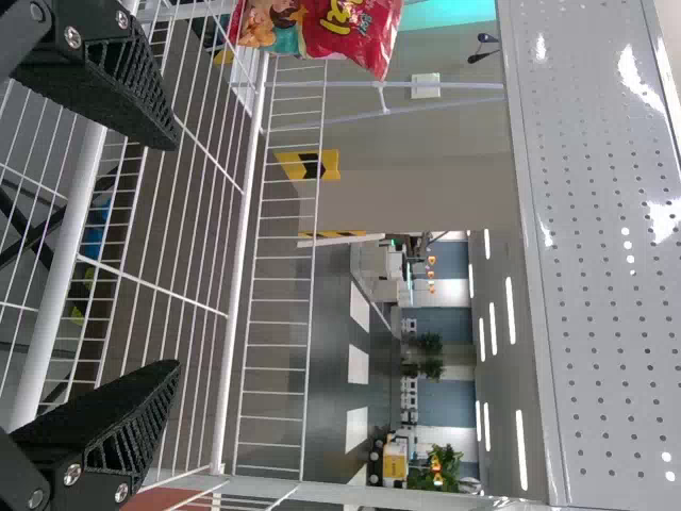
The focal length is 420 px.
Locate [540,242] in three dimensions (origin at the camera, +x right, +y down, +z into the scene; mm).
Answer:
(218, -12, 468)

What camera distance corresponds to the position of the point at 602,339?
1.402 ft

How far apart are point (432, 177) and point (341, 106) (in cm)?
50.8

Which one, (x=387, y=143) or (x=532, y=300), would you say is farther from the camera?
(x=387, y=143)

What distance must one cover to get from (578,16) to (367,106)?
1308mm

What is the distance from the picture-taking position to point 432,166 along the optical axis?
5.539 feet

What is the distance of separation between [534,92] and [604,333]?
305 millimetres

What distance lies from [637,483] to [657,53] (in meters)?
0.495

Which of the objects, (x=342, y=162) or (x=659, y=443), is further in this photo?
(x=342, y=162)

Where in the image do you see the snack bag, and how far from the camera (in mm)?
(329, 27), 530 mm

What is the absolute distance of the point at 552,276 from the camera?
0.455 meters

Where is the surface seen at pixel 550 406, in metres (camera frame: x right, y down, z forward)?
(0.204, 0.153, 0.415)

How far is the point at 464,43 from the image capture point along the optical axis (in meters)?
1.801

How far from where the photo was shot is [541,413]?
41.6 cm

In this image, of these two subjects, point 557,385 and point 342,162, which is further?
point 342,162

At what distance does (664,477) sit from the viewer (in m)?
0.383

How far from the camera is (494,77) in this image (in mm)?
1706

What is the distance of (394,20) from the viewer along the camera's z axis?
1.851ft
